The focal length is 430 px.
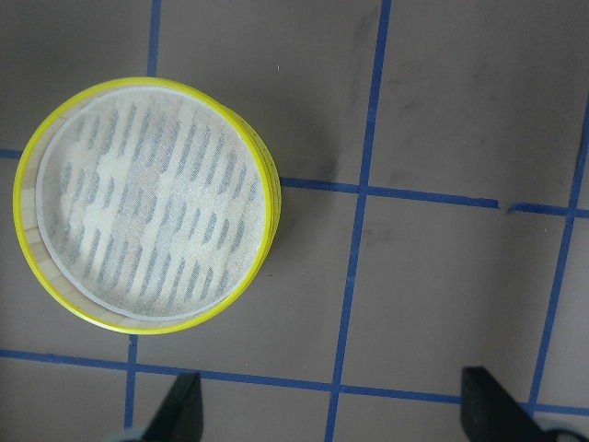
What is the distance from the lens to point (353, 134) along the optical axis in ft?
1.53

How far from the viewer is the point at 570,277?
19.21 inches

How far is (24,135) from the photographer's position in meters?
0.47

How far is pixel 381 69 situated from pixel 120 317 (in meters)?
0.36

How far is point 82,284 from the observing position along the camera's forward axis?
384mm

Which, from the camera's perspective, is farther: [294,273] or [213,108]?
[294,273]

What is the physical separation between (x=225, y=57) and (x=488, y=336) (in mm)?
434

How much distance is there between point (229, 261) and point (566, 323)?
0.40m

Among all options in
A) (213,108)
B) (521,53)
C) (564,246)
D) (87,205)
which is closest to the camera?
(213,108)

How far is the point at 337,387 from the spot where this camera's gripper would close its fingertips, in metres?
0.38

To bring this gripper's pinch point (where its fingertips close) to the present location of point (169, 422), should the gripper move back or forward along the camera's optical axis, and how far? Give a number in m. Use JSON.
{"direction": "back", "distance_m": 0.047}

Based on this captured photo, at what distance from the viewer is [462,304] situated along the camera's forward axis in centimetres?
49.3

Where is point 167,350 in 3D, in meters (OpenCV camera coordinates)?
(-0.156, 0.156, 0.500)

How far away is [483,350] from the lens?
0.50m

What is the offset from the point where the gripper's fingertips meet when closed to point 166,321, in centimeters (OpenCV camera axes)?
(-13.4, 3.6, 23.3)

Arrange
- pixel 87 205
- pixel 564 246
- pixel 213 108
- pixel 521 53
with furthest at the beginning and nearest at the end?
pixel 564 246, pixel 521 53, pixel 87 205, pixel 213 108

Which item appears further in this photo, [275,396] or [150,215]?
[275,396]

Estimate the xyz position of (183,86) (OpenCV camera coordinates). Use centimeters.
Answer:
(-9.4, -10.6, 34.2)

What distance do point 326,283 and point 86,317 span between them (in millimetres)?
247

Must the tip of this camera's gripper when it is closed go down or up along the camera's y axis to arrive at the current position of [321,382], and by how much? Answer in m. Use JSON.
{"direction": "down", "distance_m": 0.136}

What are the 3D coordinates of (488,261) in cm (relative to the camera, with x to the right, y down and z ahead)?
(21.5, 5.0, 48.5)

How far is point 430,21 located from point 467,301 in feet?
1.03

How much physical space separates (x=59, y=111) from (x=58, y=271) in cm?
13.7

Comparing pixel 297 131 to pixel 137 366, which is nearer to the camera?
pixel 297 131

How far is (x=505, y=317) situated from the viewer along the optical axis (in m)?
0.49

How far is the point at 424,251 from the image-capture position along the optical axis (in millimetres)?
484

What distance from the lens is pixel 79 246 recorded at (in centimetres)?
38.6
